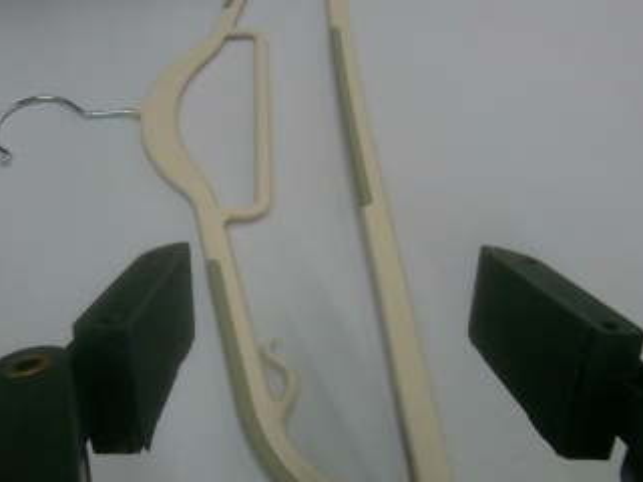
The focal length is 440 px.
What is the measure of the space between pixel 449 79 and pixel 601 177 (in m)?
0.101

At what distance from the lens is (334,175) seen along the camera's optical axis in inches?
8.86

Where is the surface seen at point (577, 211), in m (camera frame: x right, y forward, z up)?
(0.127, 0.225, 0.014)

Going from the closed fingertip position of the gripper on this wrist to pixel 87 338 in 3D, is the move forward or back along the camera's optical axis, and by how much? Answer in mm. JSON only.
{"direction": "back", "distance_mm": 49}

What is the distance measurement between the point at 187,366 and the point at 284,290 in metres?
0.050

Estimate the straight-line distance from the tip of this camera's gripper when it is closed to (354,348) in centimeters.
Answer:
7.6

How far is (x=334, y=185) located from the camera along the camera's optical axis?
221 mm

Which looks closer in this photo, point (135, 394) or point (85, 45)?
point (135, 394)

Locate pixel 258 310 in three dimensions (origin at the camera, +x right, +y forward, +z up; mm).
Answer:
(-27, 183, -29)

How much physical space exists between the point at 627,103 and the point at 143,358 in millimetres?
307

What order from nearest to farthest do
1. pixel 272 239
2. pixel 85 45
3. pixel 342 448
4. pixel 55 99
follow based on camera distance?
1. pixel 342 448
2. pixel 272 239
3. pixel 55 99
4. pixel 85 45

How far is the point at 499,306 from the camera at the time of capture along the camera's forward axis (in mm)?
92

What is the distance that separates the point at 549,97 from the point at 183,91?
217 millimetres

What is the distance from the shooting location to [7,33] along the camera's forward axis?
0.266 m

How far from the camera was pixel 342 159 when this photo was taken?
231 millimetres

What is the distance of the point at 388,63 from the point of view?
0.275 metres

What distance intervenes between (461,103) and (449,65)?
0.034 metres

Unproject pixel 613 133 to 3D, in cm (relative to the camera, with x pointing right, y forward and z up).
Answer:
(16.4, 25.6, 6.1)

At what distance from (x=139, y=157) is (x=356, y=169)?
0.371 ft

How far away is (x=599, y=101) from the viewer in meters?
0.269

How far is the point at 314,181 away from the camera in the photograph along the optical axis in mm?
222

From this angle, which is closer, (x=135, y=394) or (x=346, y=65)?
(x=135, y=394)

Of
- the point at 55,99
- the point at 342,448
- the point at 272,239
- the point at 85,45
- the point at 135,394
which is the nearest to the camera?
the point at 135,394

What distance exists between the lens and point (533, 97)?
0.878 ft

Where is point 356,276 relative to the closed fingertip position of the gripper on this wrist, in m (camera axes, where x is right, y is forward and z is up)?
(0.014, 0.083, -0.007)

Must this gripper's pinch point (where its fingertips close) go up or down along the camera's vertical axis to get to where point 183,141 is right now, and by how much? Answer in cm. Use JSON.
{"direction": "up", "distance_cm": 6.2}

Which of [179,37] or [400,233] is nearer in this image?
[400,233]
